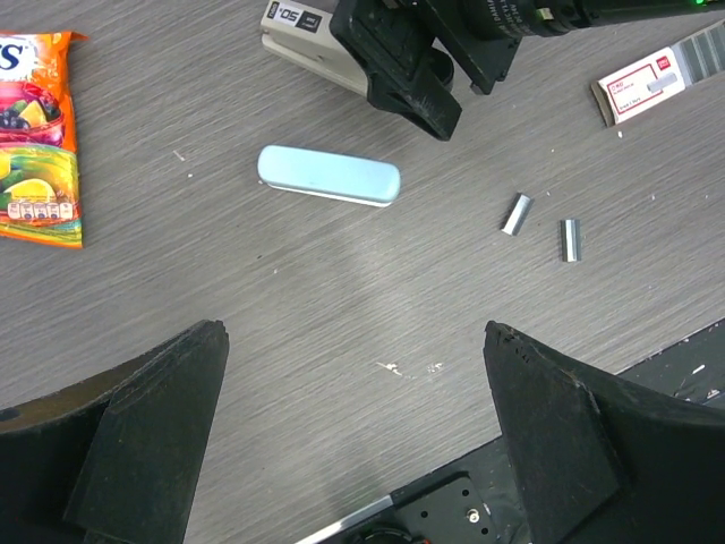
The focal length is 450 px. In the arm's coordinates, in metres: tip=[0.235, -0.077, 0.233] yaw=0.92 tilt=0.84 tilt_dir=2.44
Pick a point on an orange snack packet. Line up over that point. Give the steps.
Orange snack packet: pixel (39, 136)
Where the gripper would land: (340, 286)
Gap right in the image ≈ -0.220 m
Gap up in the image ≈ 0.111 m
Image right, in the arm's axes = (cos(yaw), sin(yaw)) = (cos(0.92), sin(0.92)) = (0.606, 0.796)
Image up, in the arm's axes = (-sin(yaw), cos(yaw)) = (-0.796, 0.606)
Move = gap right · image right + gap up · image up = -0.220 · (0.606, 0.796) + 0.111 · (-0.796, 0.606) = (-0.222, -0.108) m
New position = tip + move = (0.235, -0.077) + (-0.222, -0.108) = (0.013, -0.185) m
Distance to move = √((-0.222)² + (-0.108)²) = 0.247 m
Already lined up (within 0.02 m)? 0.247 ≥ 0.02, so no
